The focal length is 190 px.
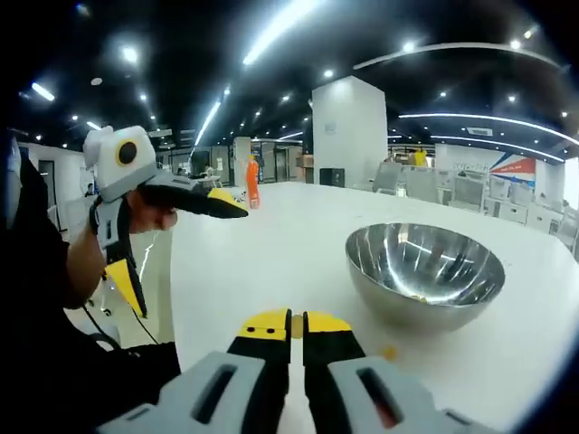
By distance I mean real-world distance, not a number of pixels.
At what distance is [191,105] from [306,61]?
2.96 meters

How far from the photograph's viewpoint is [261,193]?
1213mm

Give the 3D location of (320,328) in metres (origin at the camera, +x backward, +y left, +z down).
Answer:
(-0.082, -0.011, 0.054)

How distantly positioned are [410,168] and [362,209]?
5.898 feet

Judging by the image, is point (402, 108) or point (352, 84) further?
point (402, 108)

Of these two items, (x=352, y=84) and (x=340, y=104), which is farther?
(x=340, y=104)

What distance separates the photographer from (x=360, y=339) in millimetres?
171

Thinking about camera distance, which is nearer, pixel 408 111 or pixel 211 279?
pixel 211 279

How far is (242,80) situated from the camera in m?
2.87

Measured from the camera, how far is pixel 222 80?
8.939 ft

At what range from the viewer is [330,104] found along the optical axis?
2963 millimetres

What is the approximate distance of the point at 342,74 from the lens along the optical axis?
8.841 ft

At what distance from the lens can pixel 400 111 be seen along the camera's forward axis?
4.02 meters

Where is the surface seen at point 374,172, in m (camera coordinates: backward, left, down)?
(-3.136, -1.331, -0.817)

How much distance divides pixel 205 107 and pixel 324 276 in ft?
16.73

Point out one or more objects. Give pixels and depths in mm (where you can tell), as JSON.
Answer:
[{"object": "white table", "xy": [271, 244], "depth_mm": 435}, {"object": "yellow QQ candy", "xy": [296, 326]}, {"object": "stainless steel bowl", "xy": [425, 274], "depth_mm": 209}]

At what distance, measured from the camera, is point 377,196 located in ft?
3.48

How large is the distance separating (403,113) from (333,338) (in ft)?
18.74
